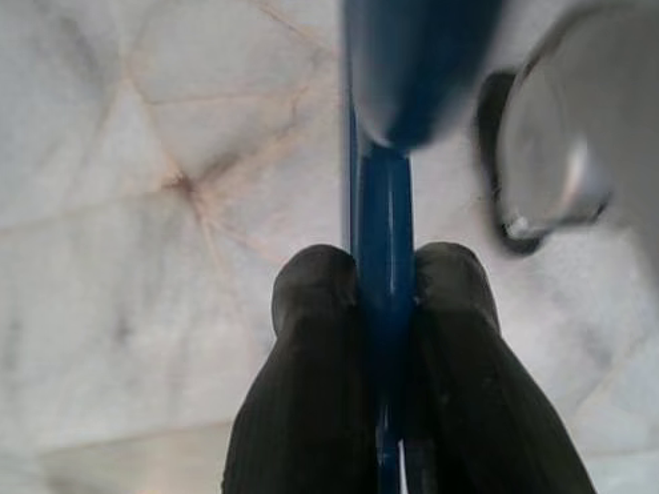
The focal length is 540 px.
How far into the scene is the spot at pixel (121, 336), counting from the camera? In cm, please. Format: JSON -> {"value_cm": 68.1}
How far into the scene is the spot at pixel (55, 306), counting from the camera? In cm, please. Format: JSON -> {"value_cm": 68.0}
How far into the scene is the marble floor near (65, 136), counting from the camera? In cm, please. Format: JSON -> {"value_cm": 63.2}
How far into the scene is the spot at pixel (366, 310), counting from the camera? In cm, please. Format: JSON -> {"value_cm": 8.2}
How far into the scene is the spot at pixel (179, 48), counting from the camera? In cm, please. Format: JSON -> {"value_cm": 57.9}
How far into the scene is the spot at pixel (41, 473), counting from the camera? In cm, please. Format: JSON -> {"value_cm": 79.1}
